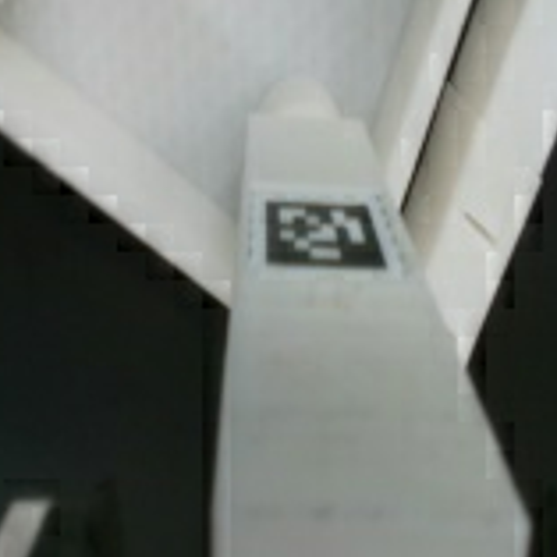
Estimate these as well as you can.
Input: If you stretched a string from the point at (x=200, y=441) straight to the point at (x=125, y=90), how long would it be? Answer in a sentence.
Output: The distance is about 0.076 m.
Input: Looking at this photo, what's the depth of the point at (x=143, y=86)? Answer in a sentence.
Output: I'd estimate 0.178 m.
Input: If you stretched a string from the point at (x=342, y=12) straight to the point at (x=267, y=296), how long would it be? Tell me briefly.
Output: Roughly 0.104 m in a straight line.
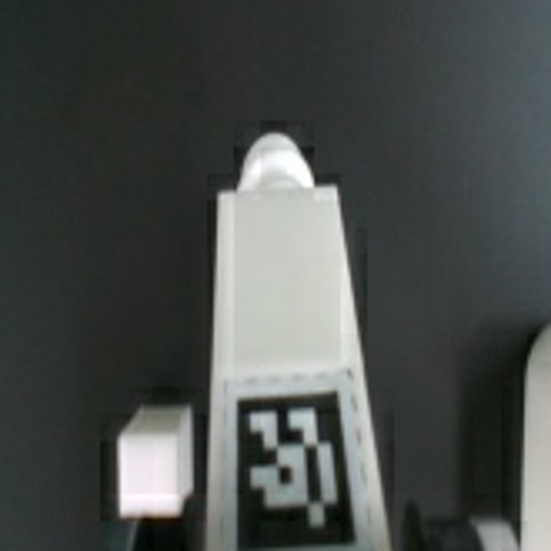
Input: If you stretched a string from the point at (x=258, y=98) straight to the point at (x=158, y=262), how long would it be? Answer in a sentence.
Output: The distance is about 0.054 m.
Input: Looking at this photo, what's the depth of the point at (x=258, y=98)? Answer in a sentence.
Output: I'd estimate 0.209 m.
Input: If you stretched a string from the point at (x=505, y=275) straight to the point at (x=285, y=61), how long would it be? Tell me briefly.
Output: Roughly 0.099 m in a straight line.
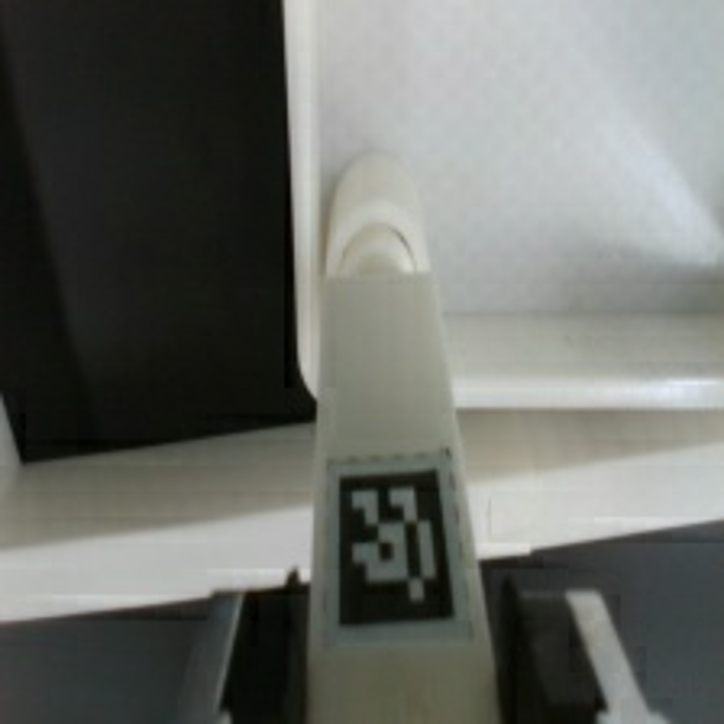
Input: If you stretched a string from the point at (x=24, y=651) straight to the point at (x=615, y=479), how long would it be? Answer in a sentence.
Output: The distance is about 0.265 m.
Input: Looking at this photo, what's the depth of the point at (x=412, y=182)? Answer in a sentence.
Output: I'd estimate 0.177 m.
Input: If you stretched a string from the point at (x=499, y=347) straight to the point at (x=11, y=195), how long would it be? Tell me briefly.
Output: Roughly 0.176 m in a straight line.
